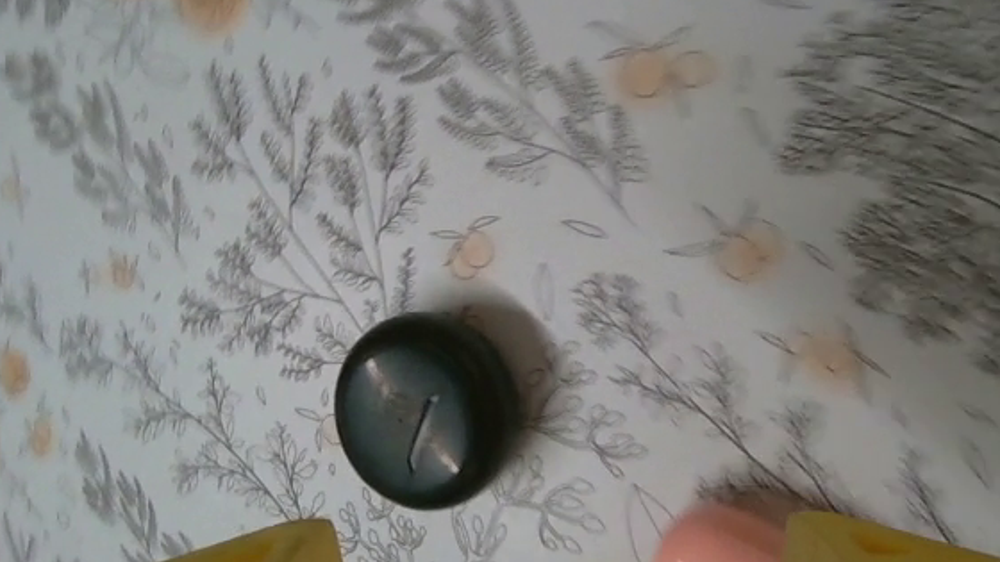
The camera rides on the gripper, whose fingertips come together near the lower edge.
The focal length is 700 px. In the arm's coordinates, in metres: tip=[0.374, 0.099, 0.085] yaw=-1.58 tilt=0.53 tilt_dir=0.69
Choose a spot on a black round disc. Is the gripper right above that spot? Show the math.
Black round disc: pixel (427, 400)
Spot straight below the gripper: (672, 419)
Error right in the picture ≈ -0.054 m
Error up in the picture ≈ 0.005 m
Picture right, in the arm's axes = (cos(yaw), sin(yaw)) = (cos(-1.58), sin(-1.58)) = (-0.009, -1.000)
Picture up, in the arm's axes = (-sin(yaw), cos(yaw)) = (1.000, -0.009)
Move = error right * picture right + error up * picture up = -0.054 * (-0.009, -1.000) + 0.005 * (1.000, -0.009) = (0.005, 0.054) m
New position = tip + move = (0.374, 0.099) + (0.005, 0.054) = (0.379, 0.153) m
Distance to move = sqrt(0.005^2 + 0.054^2) = 0.054 m
Lined up (within 0.02 m)? 0.054 >= 0.02, so no
